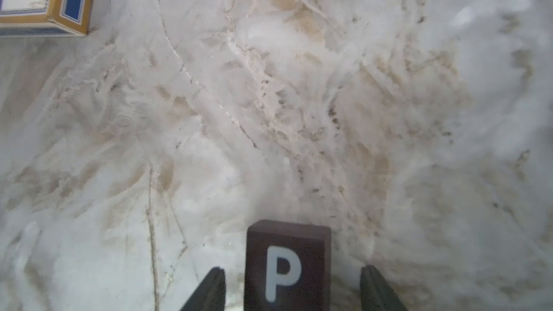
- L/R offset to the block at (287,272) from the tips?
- 0.003 metres left
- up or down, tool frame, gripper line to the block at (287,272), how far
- 0.004 metres up
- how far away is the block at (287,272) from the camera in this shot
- 0.094 metres
